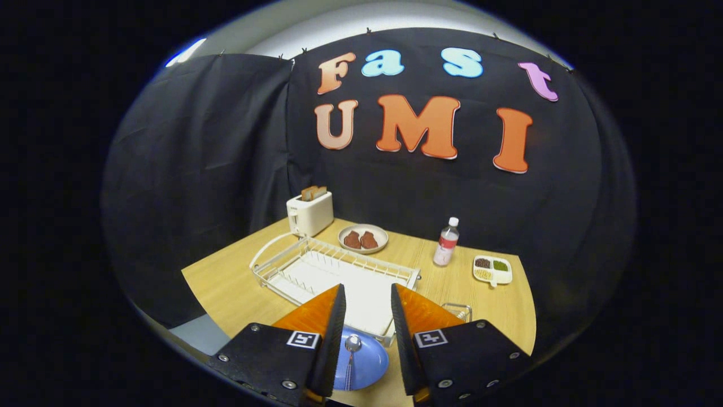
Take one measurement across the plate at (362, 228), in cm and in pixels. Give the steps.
True span: about 19.3 cm
Opposite edges: (338, 239), (388, 239)
Span in the image = 388 - 338 = 50 px
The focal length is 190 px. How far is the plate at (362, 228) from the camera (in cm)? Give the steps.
Distance = focal length * true span / span in the image = 190 * 19.3 / 50 = 73.3 cm
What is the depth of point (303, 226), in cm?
66.1
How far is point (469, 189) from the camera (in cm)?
64.5
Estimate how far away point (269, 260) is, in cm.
43.7
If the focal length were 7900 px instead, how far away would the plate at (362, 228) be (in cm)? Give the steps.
Distance = focal length * true span / span in the image = 7900 * 19.3 / 50 = 3049.4 cm
